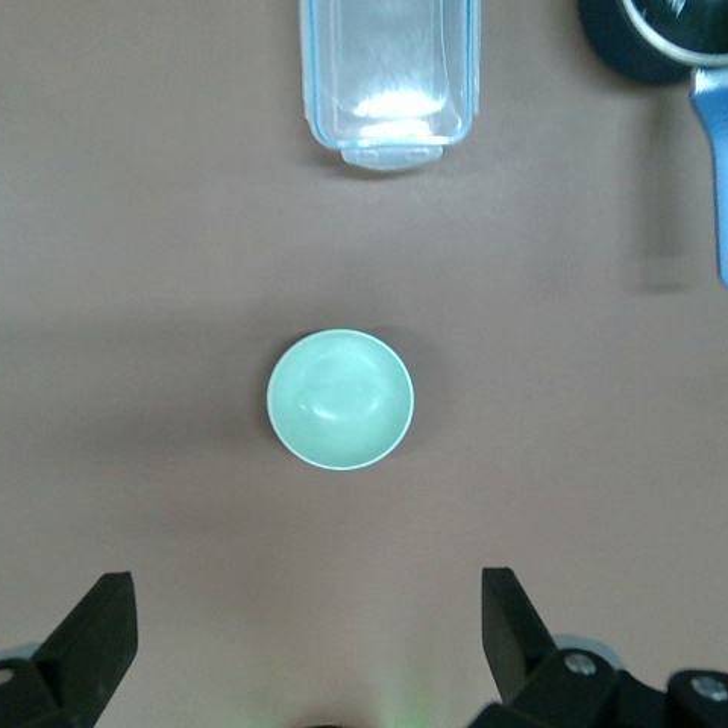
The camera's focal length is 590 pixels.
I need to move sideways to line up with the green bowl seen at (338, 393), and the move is 0.6cm to the right.
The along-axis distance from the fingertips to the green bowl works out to 41.1cm.
